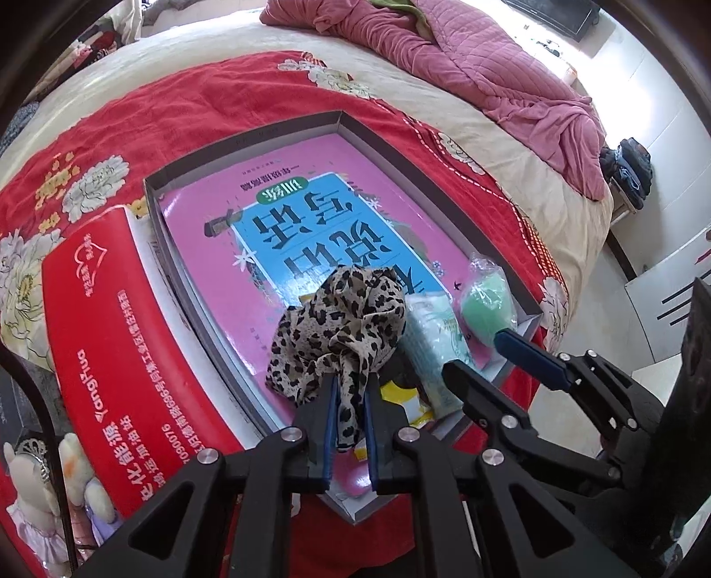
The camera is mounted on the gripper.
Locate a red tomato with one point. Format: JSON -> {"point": null}
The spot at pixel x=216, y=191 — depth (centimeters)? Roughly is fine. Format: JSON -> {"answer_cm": 21}
